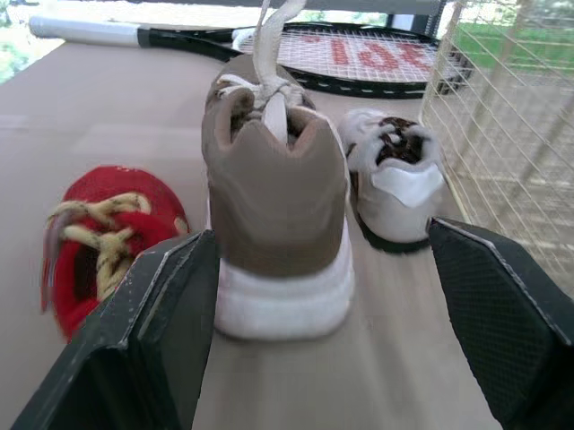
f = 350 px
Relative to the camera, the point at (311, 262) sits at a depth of 14 centimeters.
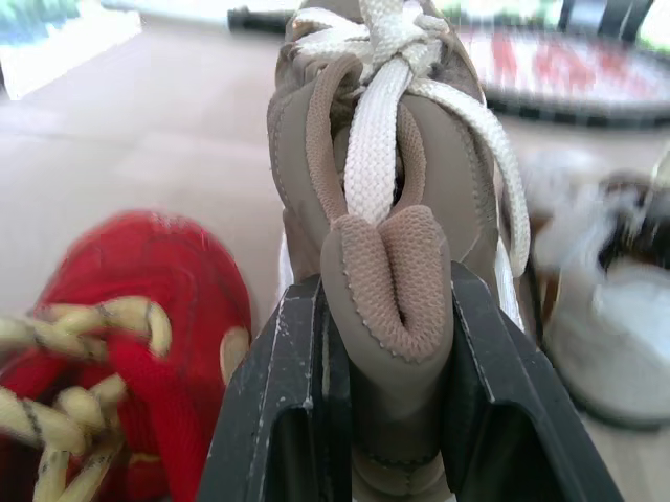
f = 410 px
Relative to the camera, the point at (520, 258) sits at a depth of 12 centimeters.
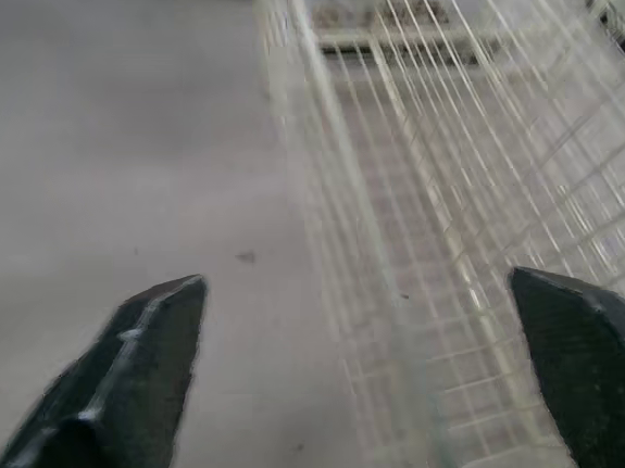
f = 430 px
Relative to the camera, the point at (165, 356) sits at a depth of 8 centimeters.
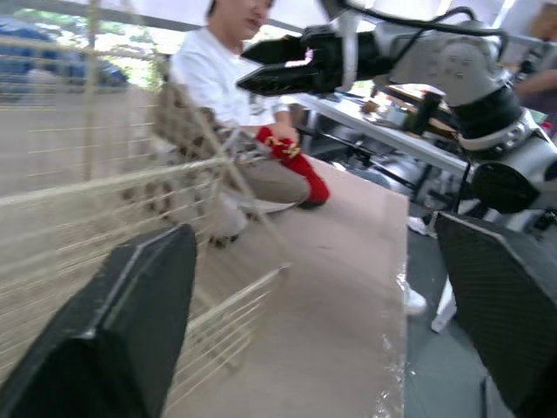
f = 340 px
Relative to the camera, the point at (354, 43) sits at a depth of 33 centimeters.
